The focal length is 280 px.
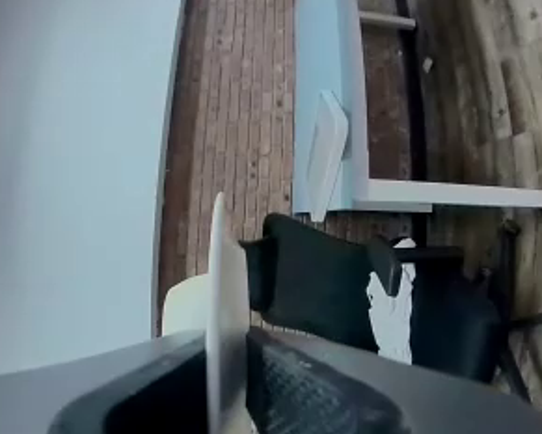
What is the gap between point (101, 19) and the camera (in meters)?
1.28

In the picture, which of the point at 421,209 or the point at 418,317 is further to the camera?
the point at 421,209

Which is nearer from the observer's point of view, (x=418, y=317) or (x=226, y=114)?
(x=418, y=317)

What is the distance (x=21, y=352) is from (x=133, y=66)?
1.85 metres

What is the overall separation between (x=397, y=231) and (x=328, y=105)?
1056 mm

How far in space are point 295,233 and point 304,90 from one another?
0.63 m

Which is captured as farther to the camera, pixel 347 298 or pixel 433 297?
pixel 347 298

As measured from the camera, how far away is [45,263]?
49.85 inches

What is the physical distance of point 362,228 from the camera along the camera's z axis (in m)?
1.48

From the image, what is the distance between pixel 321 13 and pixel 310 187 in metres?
0.60

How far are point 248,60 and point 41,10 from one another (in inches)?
60.04

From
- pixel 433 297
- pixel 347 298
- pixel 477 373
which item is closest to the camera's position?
pixel 477 373

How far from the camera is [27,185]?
125.8 cm

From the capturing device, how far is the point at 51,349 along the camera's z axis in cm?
126.4

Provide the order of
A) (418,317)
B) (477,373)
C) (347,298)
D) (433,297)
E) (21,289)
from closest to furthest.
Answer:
(477,373) < (433,297) < (418,317) < (347,298) < (21,289)

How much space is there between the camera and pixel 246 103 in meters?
1.47

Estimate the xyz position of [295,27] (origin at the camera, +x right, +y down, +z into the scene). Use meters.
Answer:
(0.168, -1.135, 1.478)

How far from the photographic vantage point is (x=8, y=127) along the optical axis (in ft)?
4.08

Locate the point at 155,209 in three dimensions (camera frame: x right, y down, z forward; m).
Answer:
(-0.569, -0.032, 1.315)

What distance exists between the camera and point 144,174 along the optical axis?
51.43 inches

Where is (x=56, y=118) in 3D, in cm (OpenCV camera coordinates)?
(-121.2, -55.0, 127.0)

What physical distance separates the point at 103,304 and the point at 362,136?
141.9 centimetres

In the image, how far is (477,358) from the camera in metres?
0.53
